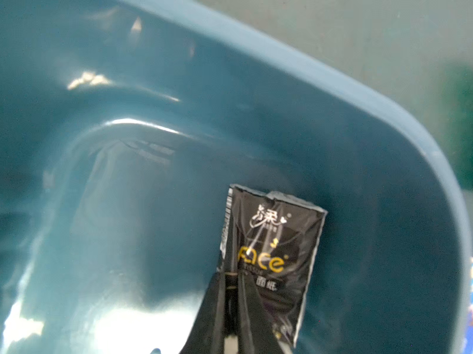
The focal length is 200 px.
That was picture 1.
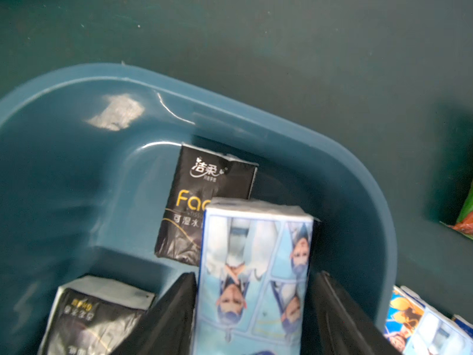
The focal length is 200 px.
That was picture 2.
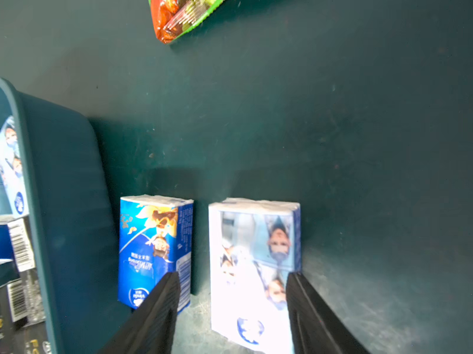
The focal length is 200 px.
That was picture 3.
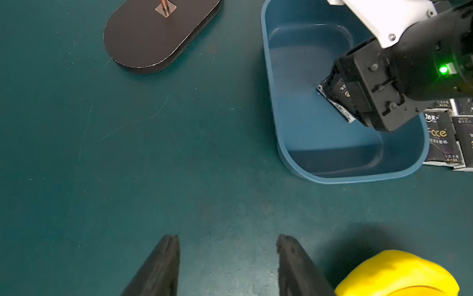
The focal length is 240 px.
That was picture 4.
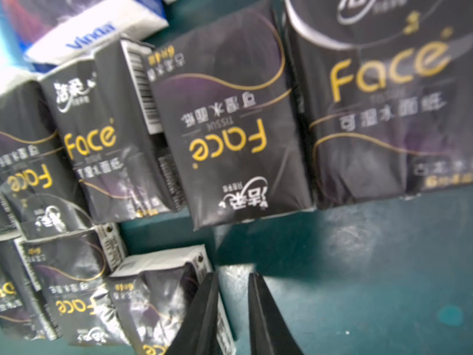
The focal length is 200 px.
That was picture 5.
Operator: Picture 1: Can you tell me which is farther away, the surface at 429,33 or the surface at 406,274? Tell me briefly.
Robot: The surface at 429,33, I'd say.
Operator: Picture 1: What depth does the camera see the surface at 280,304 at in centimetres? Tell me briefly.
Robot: About 10.0 centimetres.
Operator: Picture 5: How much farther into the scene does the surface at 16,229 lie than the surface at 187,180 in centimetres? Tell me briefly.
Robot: Around 3.3 centimetres deeper.
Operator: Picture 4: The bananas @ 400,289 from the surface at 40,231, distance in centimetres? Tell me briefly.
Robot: Roughly 38.9 centimetres in a straight line.
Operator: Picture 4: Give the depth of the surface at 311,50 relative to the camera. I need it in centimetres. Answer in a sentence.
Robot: That's 34.1 centimetres.
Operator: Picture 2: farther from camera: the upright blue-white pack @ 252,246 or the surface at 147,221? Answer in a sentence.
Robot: The farther one is the surface at 147,221.
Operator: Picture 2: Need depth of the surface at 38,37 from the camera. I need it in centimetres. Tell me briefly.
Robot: 13.7 centimetres or so.
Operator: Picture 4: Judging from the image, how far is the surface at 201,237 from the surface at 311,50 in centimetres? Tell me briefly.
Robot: Somewhere around 28.2 centimetres.
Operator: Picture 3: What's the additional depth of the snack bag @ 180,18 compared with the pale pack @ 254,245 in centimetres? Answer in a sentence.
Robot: The snack bag @ 180,18 sits 3.8 centimetres further back.
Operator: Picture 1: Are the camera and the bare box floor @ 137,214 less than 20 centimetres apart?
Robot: yes
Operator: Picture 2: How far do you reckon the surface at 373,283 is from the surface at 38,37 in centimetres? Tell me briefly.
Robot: Around 23.9 centimetres.
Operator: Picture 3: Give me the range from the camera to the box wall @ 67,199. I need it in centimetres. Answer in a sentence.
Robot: I'd say 14.3 centimetres.
